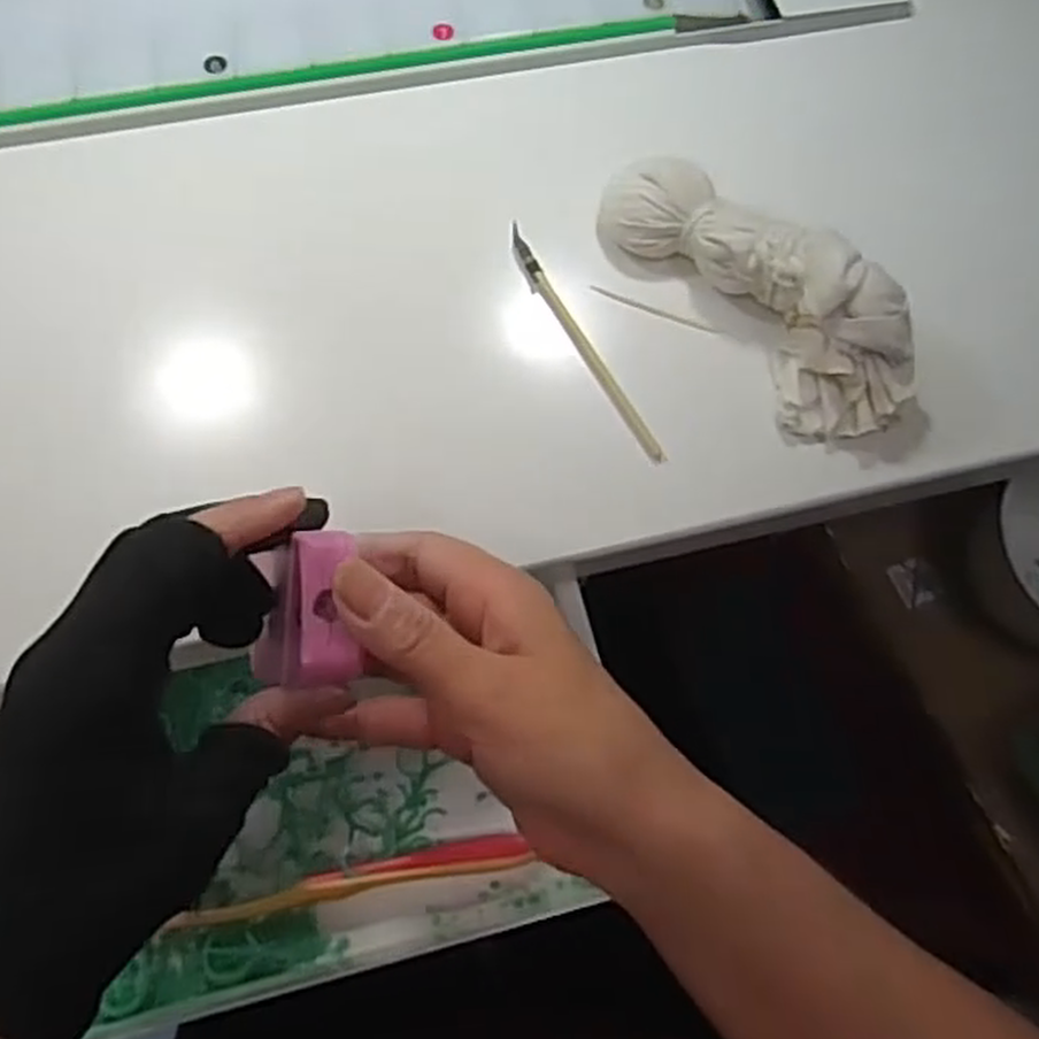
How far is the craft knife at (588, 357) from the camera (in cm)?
40.7
